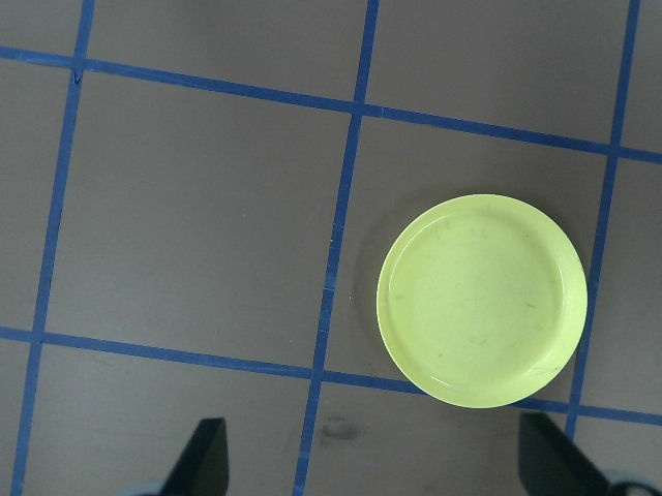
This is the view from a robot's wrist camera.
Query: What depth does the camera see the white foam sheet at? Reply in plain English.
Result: This image doesn't seem to have a white foam sheet in it.
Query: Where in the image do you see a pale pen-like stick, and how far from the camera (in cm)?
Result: I can't answer that: there isn't a pale pen-like stick in the photo.
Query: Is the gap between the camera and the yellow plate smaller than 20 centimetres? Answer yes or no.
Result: No.
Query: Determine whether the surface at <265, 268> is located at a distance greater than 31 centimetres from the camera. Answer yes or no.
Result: Yes.
